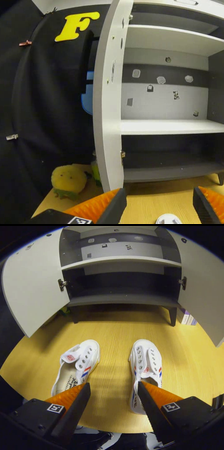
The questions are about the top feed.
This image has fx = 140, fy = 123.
### Hey, which is nearer the camera, the yellow plush toy seen at (67, 180) or the spot at pixel (136, 114)?
the yellow plush toy seen at (67, 180)

### how far away is the spot at pixel (136, 114) from the yellow plush toy seen at (67, 180)
Measure in millimetres.
about 495 mm

### Is the spot at pixel (147, 39) at a shallower depth than the spot at pixel (140, 172)?
no

### Who's farther from the camera here, the cabinet shelves seen at (176, 127) or the spot at pixel (93, 204)?
the cabinet shelves seen at (176, 127)

